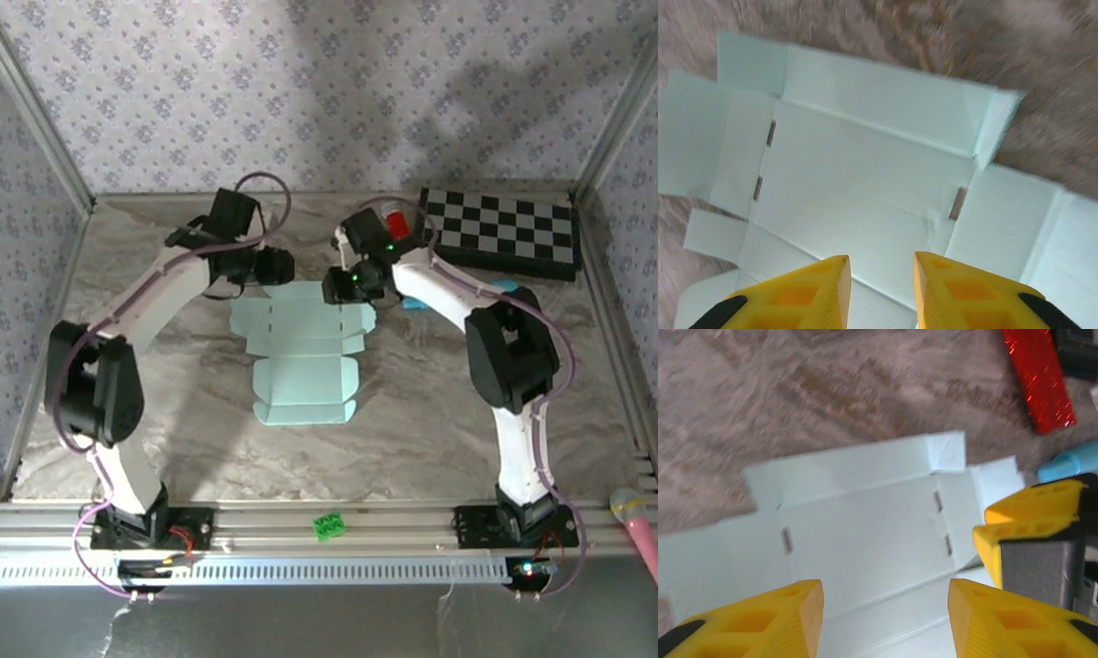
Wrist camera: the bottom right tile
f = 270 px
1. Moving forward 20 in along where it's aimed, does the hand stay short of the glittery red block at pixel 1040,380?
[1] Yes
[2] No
[2] No
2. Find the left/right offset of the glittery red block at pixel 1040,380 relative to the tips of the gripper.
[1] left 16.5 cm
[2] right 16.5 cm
[2] right 16.5 cm
